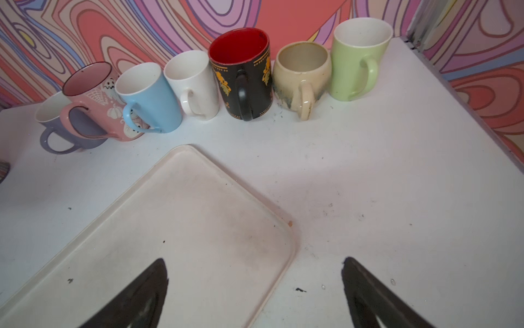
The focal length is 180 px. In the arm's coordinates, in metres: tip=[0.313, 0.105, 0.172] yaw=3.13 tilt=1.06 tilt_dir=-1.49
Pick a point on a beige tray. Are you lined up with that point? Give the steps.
Beige tray: at (226, 251)
Spot straight below the gripper: (270, 282)
Offset right in the image ≈ -0.057 m
Offset up in the image ≈ 0.035 m
Image right, in the arm's axes = (cos(yaw), sin(yaw)) = (cos(3.13), sin(3.13)) = (-1.000, 0.012)
Image up, in the arm's axes = (-sin(yaw), cos(yaw)) = (-0.012, -1.000)
Move = offset right * image right + offset up * image up = -0.057 * (-1.000, 0.012) + 0.035 * (-0.012, -1.000) = (0.057, -0.036) m
New position = tip + move = (0.313, 0.105) + (0.057, -0.036) = (0.370, 0.069) m
Distance to move = sqrt(0.057^2 + (-0.036)^2) = 0.067 m
Lined up (within 0.02 m)? 0.067 >= 0.02, so no
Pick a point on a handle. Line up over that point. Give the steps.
Handle: at (246, 113)
Spot straight below the gripper: (270, 282)
Offset right in the image ≈ -0.018 m
Offset up in the image ≈ 0.207 m
Image right, in the arm's axes = (cos(yaw), sin(yaw)) = (cos(3.13), sin(3.13)) = (-1.000, 0.012)
Image up, in the arm's axes = (-sin(yaw), cos(yaw)) = (-0.012, -1.000)
Move = offset right * image right + offset up * image up = -0.018 * (-1.000, 0.012) + 0.207 * (-0.012, -1.000) = (0.016, -0.207) m
New position = tip + move = (0.313, 0.105) + (0.016, -0.207) = (0.329, -0.102) m
Distance to move = sqrt(0.016^2 + (-0.207)^2) = 0.208 m
Lined up before moving (within 0.02 m)? 0.208 >= 0.02, so no
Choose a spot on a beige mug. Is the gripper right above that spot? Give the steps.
Beige mug: at (303, 63)
Spot straight below the gripper: (270, 282)
Offset right in the image ≈ 0.085 m
Offset up in the image ≈ 0.319 m
Image right, in the arm's axes = (cos(yaw), sin(yaw)) = (cos(3.13), sin(3.13)) = (-1.000, 0.012)
Image up, in the arm's axes = (-sin(yaw), cos(yaw)) = (-0.012, -1.000)
Move = offset right * image right + offset up * image up = 0.085 * (-1.000, 0.012) + 0.319 * (-0.012, -1.000) = (-0.089, -0.318) m
New position = tip + move = (0.313, 0.105) + (-0.089, -0.318) = (0.224, -0.213) m
Distance to move = sqrt((-0.089)^2 + (-0.318)^2) = 0.330 m
Lined up (within 0.02 m)? 0.330 >= 0.02, so no
